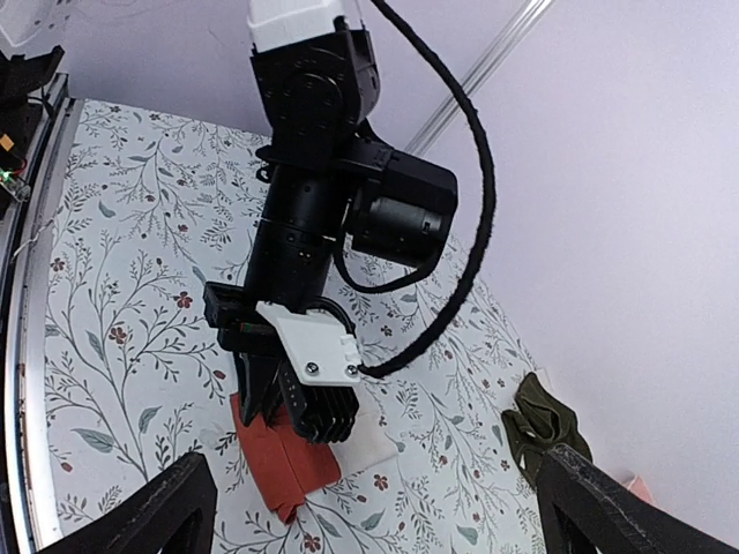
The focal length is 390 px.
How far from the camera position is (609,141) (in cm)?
57.6

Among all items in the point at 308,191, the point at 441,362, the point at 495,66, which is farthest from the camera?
the point at 495,66

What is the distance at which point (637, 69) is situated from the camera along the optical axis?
52.4 centimetres

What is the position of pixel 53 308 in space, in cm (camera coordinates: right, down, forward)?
(-26.6, 2.9, 25.4)

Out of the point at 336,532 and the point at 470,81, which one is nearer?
the point at 336,532

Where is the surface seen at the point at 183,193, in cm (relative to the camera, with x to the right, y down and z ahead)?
(-23.0, -9.9, 43.6)

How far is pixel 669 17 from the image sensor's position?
46.1 cm

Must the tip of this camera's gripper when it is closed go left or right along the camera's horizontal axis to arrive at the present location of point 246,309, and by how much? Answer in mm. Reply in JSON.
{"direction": "left", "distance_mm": 81}

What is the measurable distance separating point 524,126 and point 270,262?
64.8 cm

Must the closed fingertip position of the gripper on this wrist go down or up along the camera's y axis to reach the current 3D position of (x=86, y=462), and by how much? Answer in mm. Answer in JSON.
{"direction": "down", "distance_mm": 79}

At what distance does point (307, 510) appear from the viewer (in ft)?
0.92

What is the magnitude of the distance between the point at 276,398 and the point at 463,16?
2.449 ft

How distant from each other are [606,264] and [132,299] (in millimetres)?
669

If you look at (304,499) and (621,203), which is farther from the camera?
(621,203)

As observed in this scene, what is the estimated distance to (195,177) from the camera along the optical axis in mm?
466

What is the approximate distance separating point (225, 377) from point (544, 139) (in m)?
0.67

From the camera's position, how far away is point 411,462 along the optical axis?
0.38m

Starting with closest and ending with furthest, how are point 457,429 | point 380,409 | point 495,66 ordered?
1. point 380,409
2. point 457,429
3. point 495,66

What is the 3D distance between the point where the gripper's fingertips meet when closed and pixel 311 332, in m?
0.14

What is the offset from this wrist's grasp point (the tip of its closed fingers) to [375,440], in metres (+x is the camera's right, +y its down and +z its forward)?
(0.003, 0.113, 0.275)

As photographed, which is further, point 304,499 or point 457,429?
point 457,429

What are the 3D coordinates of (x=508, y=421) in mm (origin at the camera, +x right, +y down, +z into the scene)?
(190, 204, 496)

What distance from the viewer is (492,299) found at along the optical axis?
0.73m

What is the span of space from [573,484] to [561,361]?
63.1 cm

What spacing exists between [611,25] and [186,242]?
807mm

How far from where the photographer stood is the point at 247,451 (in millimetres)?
280

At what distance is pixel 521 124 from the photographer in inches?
27.80
